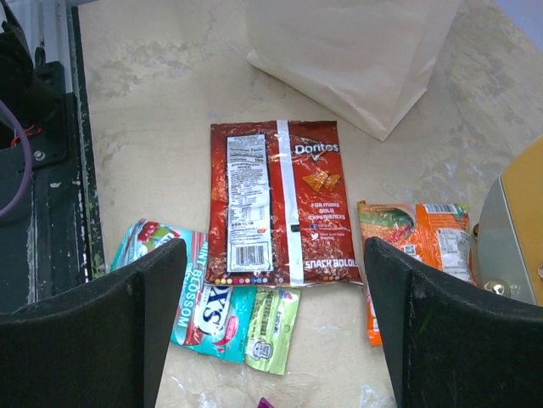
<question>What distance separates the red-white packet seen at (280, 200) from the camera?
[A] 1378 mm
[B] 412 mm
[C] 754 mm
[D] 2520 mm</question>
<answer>B</answer>
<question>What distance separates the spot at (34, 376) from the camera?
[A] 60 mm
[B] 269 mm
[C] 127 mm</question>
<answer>A</answer>
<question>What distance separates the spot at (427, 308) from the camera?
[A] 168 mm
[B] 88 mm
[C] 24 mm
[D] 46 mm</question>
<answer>B</answer>
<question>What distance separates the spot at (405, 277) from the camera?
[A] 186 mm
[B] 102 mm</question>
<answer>B</answer>
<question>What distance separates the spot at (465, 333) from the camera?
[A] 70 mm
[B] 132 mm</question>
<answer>A</answer>
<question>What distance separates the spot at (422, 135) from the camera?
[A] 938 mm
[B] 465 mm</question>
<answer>B</answer>
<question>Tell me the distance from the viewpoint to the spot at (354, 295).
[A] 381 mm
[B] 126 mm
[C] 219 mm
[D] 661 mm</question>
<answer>A</answer>
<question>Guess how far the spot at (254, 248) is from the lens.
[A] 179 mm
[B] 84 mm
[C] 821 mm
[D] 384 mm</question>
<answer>D</answer>
